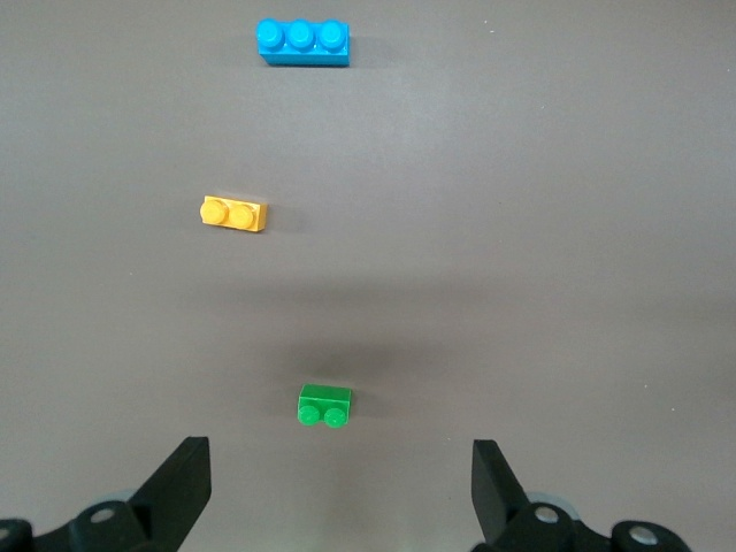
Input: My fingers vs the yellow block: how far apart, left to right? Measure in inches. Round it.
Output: Left by 6 in
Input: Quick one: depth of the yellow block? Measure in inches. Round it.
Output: Around 19 in
